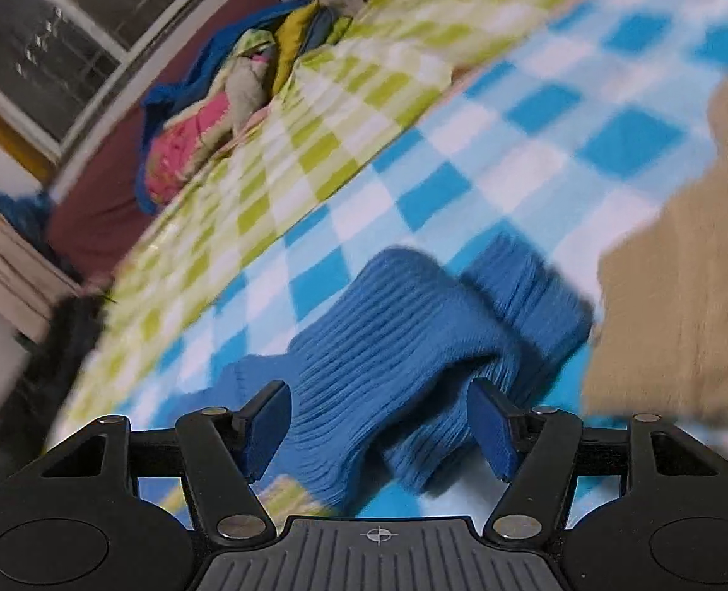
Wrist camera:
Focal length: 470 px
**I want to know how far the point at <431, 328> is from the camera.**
Roughly 8.1 inches.

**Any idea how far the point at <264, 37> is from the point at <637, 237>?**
Roughly 67.0 inches.

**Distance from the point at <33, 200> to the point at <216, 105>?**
Roughly 50.4 inches.

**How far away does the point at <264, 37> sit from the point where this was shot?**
Roughly 59.4 inches.

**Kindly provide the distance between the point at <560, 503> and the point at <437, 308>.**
Roughly 6.0 inches.

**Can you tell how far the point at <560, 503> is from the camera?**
Roughly 2.4 inches.

